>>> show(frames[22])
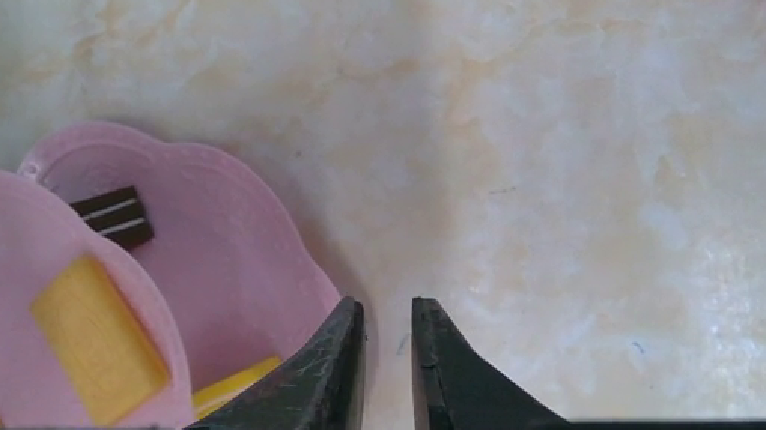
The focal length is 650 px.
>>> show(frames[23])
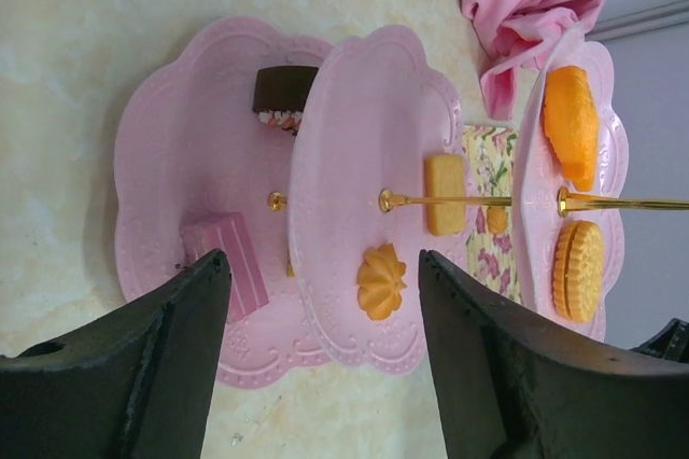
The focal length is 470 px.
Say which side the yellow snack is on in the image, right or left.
right
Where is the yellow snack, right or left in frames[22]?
left
